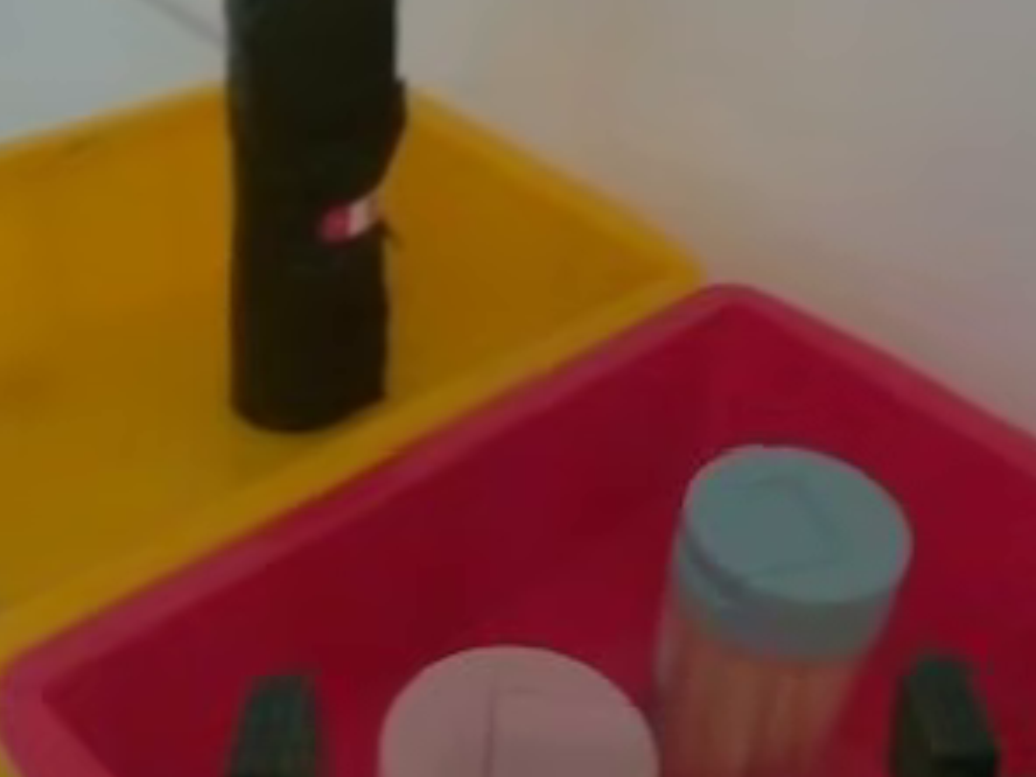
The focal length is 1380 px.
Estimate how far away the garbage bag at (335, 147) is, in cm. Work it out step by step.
Real span ~ 4.4 cm
Endpoints: (233, 150), (398, 146)
Apparent span = sqrt((398 - 233)**2 + (150 - 146)**2) = 165 px
Depth = focal length * real span / apparent span = 1380 * 4.4 / 165 = 36.8 cm
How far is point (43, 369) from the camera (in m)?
0.443
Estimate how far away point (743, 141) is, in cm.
46.3
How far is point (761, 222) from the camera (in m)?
0.470
